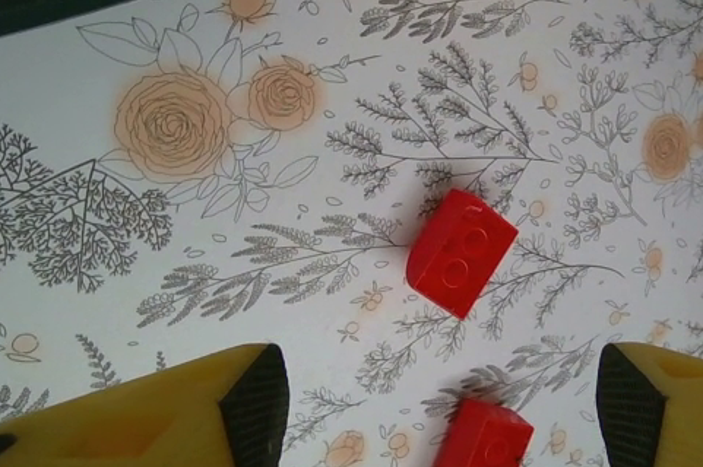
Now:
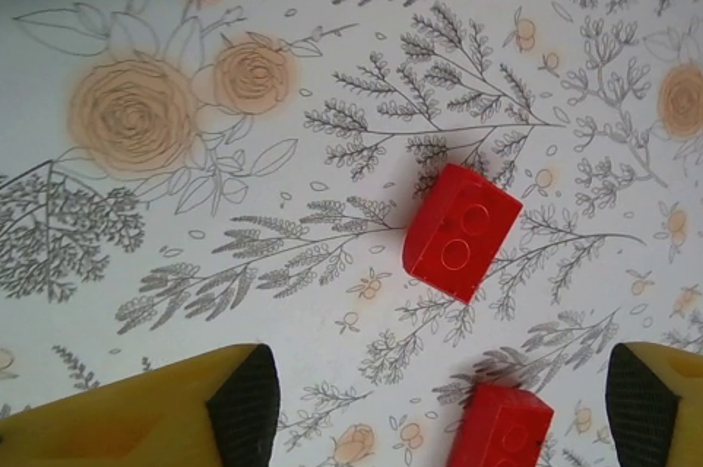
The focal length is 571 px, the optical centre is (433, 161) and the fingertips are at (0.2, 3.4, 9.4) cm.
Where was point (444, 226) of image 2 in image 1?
[447, 246]
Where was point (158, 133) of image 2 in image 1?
[193, 141]
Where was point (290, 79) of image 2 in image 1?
[316, 101]
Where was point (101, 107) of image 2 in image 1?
[145, 113]
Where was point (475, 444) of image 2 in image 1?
[459, 456]
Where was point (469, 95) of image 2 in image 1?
[475, 128]
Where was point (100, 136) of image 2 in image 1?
[141, 140]
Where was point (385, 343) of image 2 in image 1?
[381, 354]
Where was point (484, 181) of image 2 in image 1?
[485, 207]
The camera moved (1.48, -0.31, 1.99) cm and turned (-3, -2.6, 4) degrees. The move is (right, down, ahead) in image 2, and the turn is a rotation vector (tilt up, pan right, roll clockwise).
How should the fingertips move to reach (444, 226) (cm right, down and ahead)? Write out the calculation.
Same point in image 1: (447, 246)
Lens distortion: small
Corrected for the turn = (447, 246) rotated by (3, 2.6, -4) degrees = (478, 214)
Disparity in x = 478 - 444 = 34 px
Pixels from centre = 478 - 433 = 45 px
Depth = (focal length * move right - pixels from centre * move ahead) / disparity = (571 * 1.48 - 45 * 1.99) / 34 = (845.08 - 89.55) / 34 = 755.53 / 34 = 22.2 cm
Right of the camera = (x - centre x) * depth / focal length = (444 - 433) * 22.2 / 571 = 0.4 cm
Down from the camera = (y - centre y) * depth / focal length = (226 - 161) * 22.2 / 571 = 2.5 cm
From the fingertips = (right, down, depth) - fingertips = (0.4, 2.5, 22.2) - (0.2, 3.4, 9.4) = (0.2, -0.9, 12.8) cm
Is that point where the fingertips would close? no
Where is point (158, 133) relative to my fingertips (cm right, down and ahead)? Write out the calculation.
Same point in image 1: (193, 141)
Lens distortion: small
Corrected for the turn = (193, 141) rotated by (3, 2.6, -4) degrees = (221, 127)
Disparity in x = 221 - 158 = 63 px
Pixels from centre = 221 - 433 = -212 px
Depth = (focal length * move right - pixels from centre * move ahead) / disparity = (571 * 1.48 - (-212) * 1.99) / 63 = (845.08 - (-421.88)) / 63 = 1266.96 / 63 = 20.1 cm
Right of the camera = (x - centre x) * depth / focal length = (158 - 433) * 20.1 / 571 = -9.7 cm
Down from the camera = (y - centre y) * depth / focal length = (133 - 161) * 20.1 / 571 = -1.0 cm
From the fingertips = (right, down, depth) - fingertips = (-9.7, -1.0, 20.1) - (0.2, 3.4, 9.4) = (-9.9, -4.4, 10.7) cm
Is that point where the fingertips would close? no
